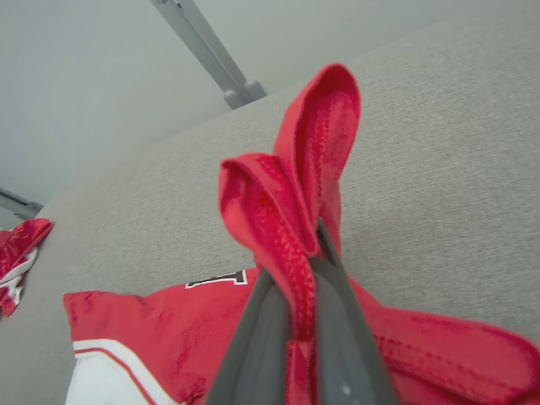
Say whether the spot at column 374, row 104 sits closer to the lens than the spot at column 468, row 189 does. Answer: no
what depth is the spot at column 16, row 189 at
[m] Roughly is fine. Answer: about 1.17m
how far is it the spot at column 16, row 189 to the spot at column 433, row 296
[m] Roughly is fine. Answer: about 1.52m
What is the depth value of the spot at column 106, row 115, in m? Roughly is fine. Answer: about 0.85m
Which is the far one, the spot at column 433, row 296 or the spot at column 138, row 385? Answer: the spot at column 138, row 385
